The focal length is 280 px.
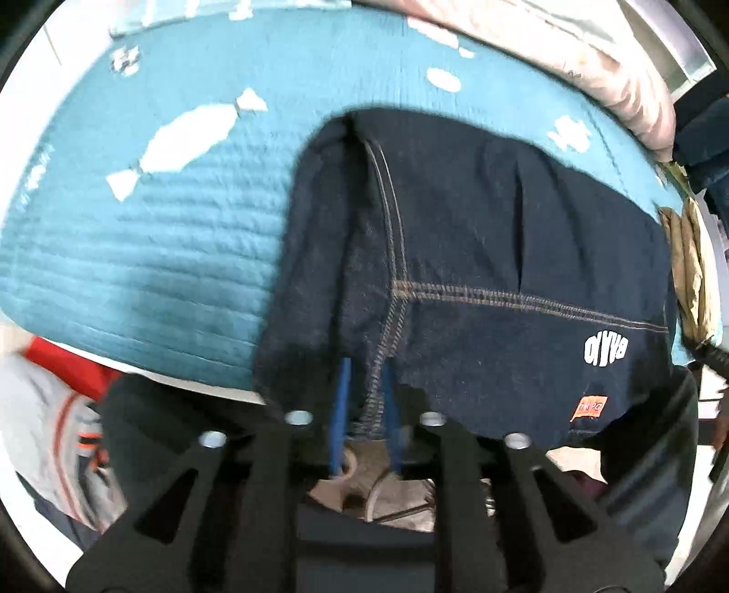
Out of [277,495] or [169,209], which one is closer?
[277,495]

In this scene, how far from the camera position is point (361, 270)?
0.168 meters

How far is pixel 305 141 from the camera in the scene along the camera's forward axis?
198mm

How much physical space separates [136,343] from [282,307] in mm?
116

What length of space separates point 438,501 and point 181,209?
0.737 feet

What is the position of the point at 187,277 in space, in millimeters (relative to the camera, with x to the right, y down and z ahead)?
(-120, -13, 163)

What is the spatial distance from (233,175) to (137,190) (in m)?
0.093

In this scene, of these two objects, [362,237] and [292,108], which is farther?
[292,108]

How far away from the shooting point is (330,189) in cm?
18.7

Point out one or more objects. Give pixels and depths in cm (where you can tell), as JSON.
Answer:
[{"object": "folded dark denim garment", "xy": [479, 237]}, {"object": "orange tag", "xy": [592, 406]}, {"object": "teal bedspread", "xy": [160, 237], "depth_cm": 16.3}]

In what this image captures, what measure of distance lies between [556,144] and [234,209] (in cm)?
38.3

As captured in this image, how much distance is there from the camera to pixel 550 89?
0.315m

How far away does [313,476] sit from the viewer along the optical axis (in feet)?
0.218

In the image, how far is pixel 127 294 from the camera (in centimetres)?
15.1

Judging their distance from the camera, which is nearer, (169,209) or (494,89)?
(169,209)

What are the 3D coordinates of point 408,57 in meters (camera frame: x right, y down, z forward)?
(0.055, -0.295, 0.251)

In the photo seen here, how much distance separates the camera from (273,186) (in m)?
0.186

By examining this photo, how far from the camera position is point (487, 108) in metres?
0.251
